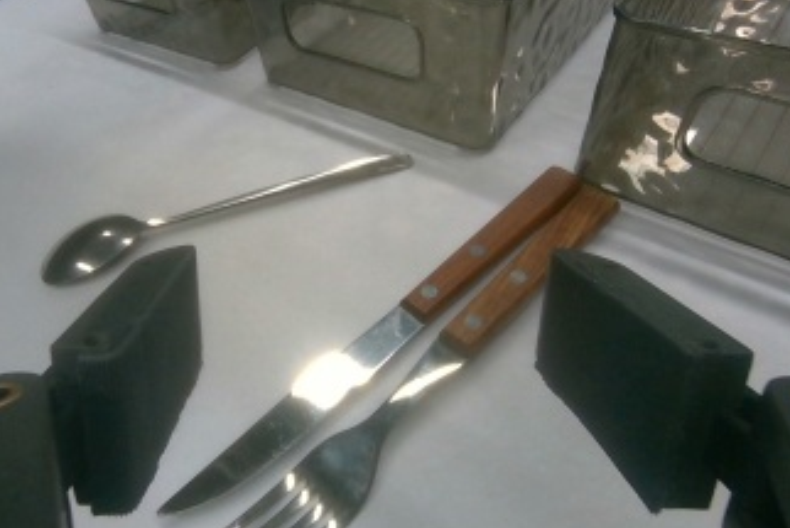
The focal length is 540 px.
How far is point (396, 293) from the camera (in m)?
0.21
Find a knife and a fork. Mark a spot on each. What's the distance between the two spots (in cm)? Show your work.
Knife: at (342, 372), depth: about 19.2 cm
Fork: at (312, 504), depth: about 16.4 cm
Gap in the image plane: about 3.6 cm
Depth gap = 19.2 - 16.4 = 2.8 cm
Distance = sqrt(gap in the image plane^2 + depth gap^2) = sqrt(3.6^2 + 2.8^2) = 4.6 cm
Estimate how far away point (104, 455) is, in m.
0.07
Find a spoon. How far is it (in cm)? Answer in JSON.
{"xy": [92, 249], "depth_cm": 25.2}
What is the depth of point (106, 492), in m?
0.07
